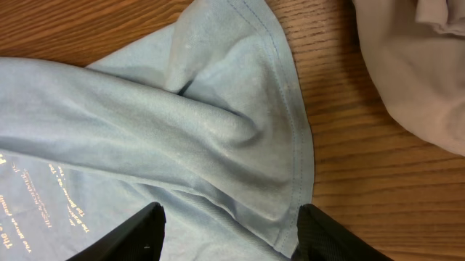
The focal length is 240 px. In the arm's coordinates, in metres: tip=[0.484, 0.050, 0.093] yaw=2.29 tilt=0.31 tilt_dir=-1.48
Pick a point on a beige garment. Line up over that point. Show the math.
Beige garment: at (412, 48)
Spot straight below the gripper: (261, 145)
Gap right in the image ≈ 0.069 m
Gap up in the image ≈ 0.067 m
Image right, in the arm's axes = (cos(yaw), sin(yaw)) = (cos(2.29), sin(2.29)) = (-0.659, 0.752)
Image up, in the arm's axes = (-sin(yaw), cos(yaw)) = (-0.752, -0.659)
Move = gap right × image right + gap up × image up = 0.069 × (-0.659, 0.752) + 0.067 × (-0.752, -0.659) = (-0.096, 0.008) m
Target = tip + move = (0.484, 0.050) + (-0.096, 0.008) = (0.388, 0.058) m
Length of the move = √((-0.096)² + 0.008²) = 0.096 m
Lined up before the move (within 0.02 m)? 0.096 ≥ 0.02, so no
